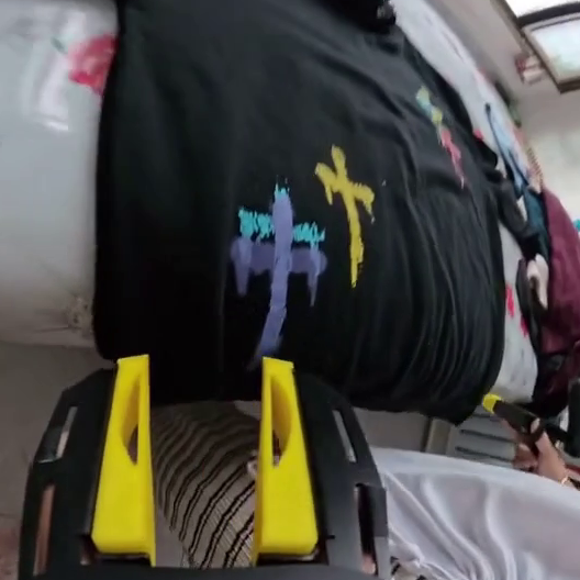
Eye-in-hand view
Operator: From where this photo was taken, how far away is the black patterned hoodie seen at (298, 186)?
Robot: Depth: 21.2 cm.
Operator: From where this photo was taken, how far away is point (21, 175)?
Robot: Depth: 11.7 cm.
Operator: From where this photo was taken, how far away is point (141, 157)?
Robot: Depth: 14.7 cm.
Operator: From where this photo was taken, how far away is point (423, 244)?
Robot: Depth: 31.0 cm.
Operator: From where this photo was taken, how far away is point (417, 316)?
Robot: Depth: 29.1 cm.
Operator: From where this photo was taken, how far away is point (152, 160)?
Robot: Depth: 15.0 cm.
